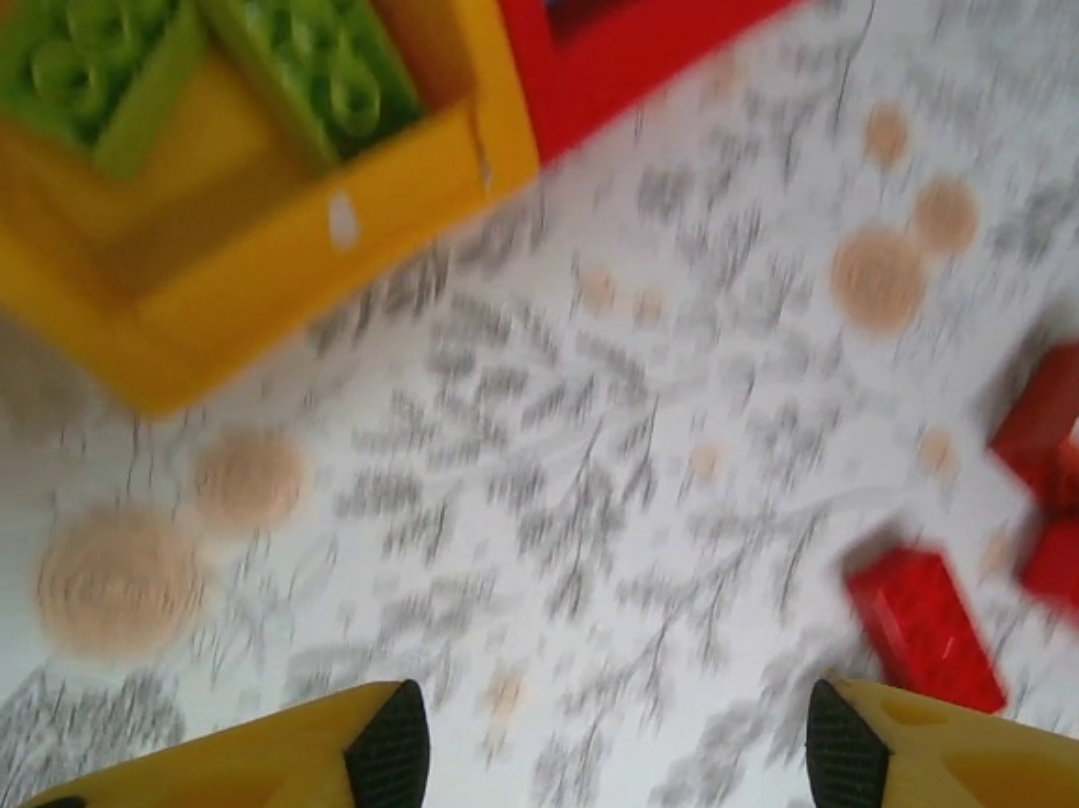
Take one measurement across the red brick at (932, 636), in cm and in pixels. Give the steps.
Real span ≈ 3.2 cm
Edge pixels: (882, 660), (970, 619)
Span in pixels = sqrt((970 - 882)^2 + (660 - 619)^2) = 97 px
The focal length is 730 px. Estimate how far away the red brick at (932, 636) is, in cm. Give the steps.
Distance from the camera = focal length * real span / span in pixels = 730 * 3.2 / 97 = 24.1 cm
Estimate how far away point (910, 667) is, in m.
0.242
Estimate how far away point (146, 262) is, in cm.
19.6
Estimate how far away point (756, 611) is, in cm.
24.7
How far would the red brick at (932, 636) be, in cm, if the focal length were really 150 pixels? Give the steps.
Distance from the camera = focal length * real span / span in pixels = 150 * 3.2 / 97 = 4.9 cm
